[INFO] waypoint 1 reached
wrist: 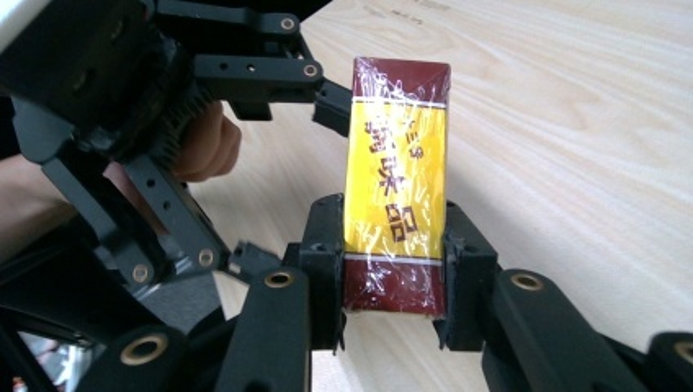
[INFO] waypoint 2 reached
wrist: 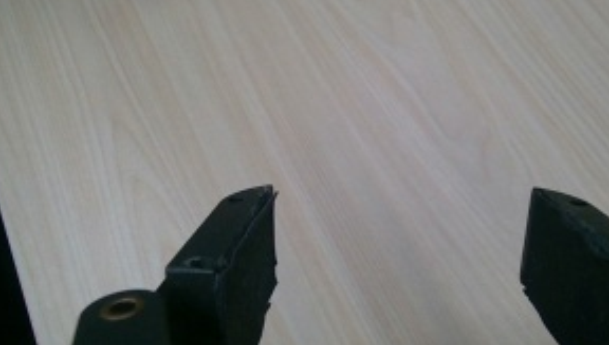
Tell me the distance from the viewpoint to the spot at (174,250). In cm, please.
Around 24.1 cm.

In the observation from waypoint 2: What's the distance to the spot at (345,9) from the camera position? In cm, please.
Around 29.5 cm.

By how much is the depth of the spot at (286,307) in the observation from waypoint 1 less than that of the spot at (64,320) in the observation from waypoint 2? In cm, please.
16.9 cm.

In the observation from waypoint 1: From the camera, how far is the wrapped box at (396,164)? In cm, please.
Around 9.0 cm.

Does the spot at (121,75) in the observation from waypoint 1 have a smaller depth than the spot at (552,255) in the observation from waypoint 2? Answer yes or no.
No.

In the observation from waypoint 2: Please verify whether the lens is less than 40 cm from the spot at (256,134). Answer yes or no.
Yes.

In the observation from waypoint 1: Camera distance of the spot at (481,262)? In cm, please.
Around 7.5 cm.

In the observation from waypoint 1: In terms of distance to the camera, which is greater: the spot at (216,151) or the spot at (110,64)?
The spot at (216,151).

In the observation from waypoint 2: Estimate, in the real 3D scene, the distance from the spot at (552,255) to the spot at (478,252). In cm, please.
Around 14.7 cm.

